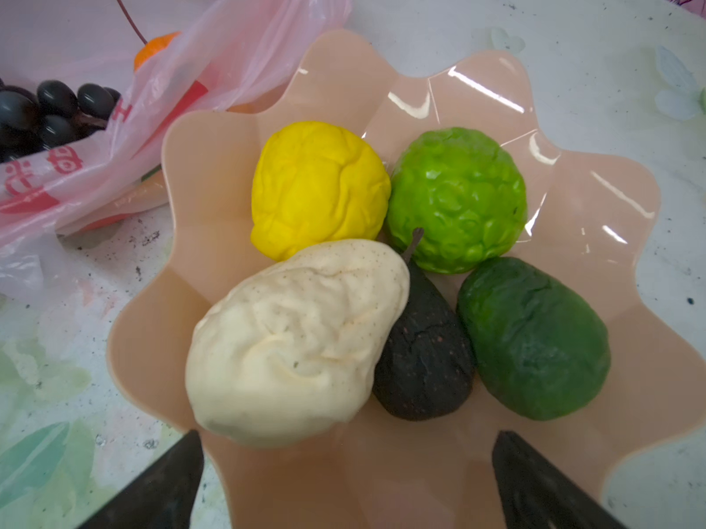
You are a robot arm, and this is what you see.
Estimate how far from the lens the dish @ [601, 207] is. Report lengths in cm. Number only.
16.5
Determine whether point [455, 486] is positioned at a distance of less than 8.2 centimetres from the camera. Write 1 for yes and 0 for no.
0
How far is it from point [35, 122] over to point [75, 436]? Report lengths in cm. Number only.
17.1
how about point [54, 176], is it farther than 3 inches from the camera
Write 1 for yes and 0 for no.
1
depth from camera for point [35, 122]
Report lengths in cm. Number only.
17.7
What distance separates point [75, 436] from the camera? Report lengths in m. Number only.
0.151
